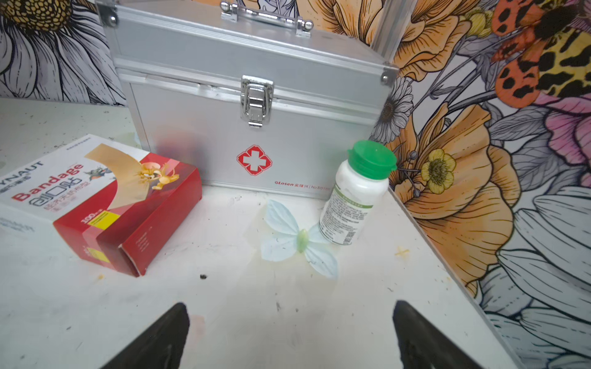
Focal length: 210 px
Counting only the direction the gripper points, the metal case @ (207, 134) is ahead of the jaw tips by 16.0 centimeters.
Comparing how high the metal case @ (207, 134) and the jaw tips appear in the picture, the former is higher.
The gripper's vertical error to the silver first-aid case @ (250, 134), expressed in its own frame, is 4.1 centimeters up.
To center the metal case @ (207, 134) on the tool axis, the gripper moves 9.0 centimeters left and 4.1 centimeters up.
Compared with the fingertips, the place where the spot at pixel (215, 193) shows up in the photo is higher.
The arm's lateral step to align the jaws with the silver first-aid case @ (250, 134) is 4.5 centimeters left.
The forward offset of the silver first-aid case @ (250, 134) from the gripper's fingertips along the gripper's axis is 16.1 centimeters.
